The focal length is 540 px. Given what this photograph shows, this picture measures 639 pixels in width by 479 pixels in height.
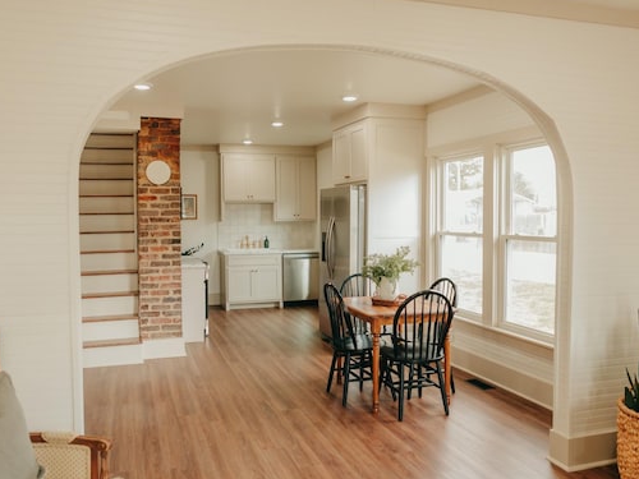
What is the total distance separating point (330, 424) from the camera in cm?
386

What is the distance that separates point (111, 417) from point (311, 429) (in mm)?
1478

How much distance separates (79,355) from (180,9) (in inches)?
62.2

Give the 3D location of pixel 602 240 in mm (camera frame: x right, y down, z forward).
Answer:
(1644, 8, 3217)

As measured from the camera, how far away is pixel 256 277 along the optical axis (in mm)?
8508

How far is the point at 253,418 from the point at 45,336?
2058mm

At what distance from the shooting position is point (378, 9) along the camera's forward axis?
272 cm

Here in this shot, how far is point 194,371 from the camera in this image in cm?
515

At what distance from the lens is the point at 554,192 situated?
4260 millimetres

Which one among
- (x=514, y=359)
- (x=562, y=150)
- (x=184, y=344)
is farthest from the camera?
(x=184, y=344)

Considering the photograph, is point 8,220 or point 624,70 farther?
point 624,70

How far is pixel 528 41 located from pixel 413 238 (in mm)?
2939

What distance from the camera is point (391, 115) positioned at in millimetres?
5600

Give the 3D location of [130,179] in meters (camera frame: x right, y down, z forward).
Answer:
(-2.21, -0.70, 6.29)

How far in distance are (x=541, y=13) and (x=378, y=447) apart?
2.74 m

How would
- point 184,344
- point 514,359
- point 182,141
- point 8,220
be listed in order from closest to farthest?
point 8,220 → point 514,359 → point 184,344 → point 182,141

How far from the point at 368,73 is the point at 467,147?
1.28 meters

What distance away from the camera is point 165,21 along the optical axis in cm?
239

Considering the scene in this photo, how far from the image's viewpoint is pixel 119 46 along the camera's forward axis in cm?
232

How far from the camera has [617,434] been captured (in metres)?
3.09

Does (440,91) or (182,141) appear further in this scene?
(182,141)

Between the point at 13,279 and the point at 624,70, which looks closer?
the point at 13,279

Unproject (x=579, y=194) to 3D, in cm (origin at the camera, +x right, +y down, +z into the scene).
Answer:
(148, -26, 316)
